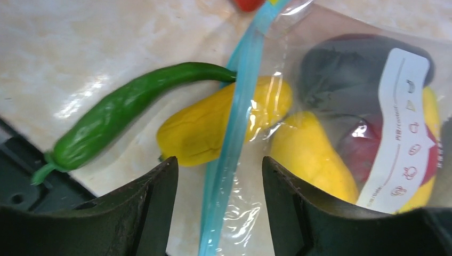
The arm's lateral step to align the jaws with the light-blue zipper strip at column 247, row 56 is 1.7 centimetres right.
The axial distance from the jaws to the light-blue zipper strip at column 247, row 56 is 4.6 centimetres.
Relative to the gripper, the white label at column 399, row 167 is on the right.
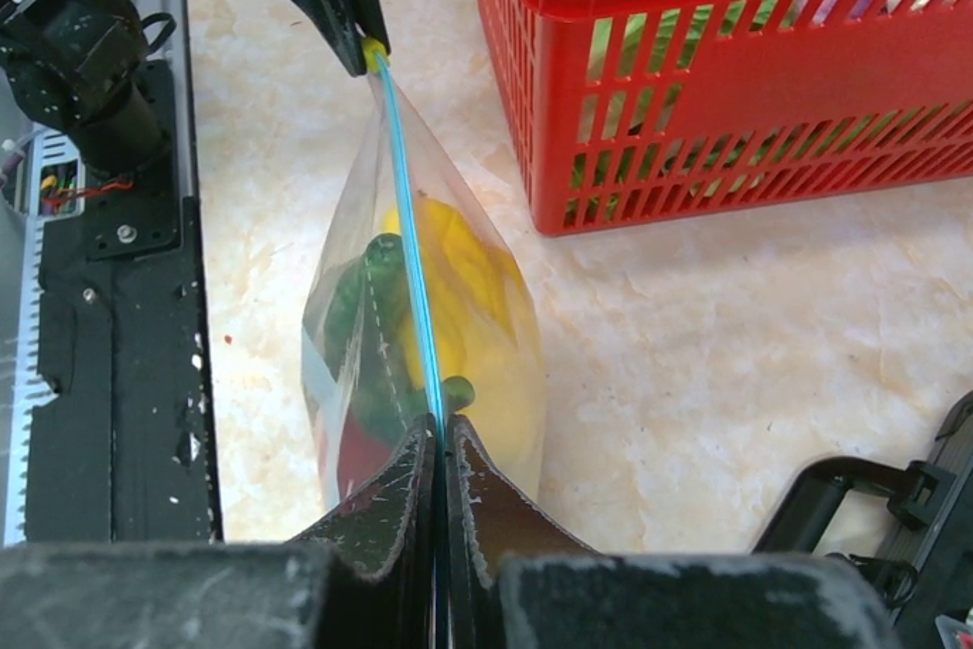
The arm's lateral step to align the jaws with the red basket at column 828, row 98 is 21.3 centimetres right.
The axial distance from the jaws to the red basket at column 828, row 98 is 24.6 centimetres.
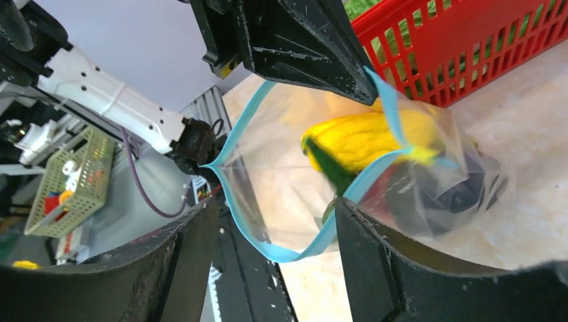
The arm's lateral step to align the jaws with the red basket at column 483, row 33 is 23.6 centimetres right.
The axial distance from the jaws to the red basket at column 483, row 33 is 24.7 centimetres.
